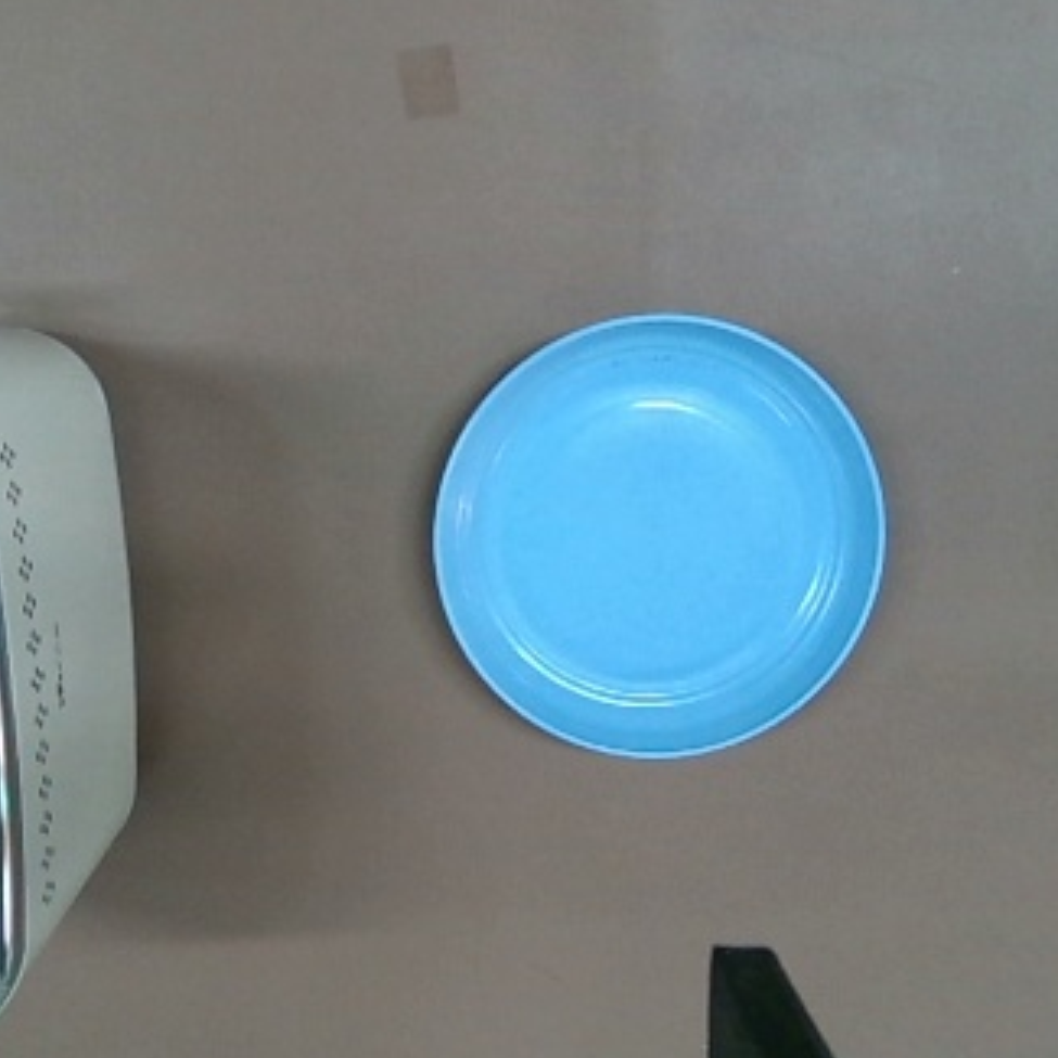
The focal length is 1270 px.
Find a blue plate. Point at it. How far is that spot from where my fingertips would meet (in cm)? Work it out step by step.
Where the fingertips would meet: pixel (344, 975), depth ~ 16.4 cm
Blue plate: pixel (659, 532), depth ~ 57.3 cm
Ahead = object depth - fingertip depth = 57.3 - 16.4 = 40.9 cm
Right of the fingertips ~ 11.7 cm
Down from the fingertips ~ -4.7 cm
Total distance = sqrt(ahead**2 + right**2 + down**2) = sqrt(40.9**2 + 11.7**2 + (-4.7)**2) = 42.8 cm
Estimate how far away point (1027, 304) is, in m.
0.566
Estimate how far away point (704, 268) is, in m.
0.565
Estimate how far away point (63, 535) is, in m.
0.478
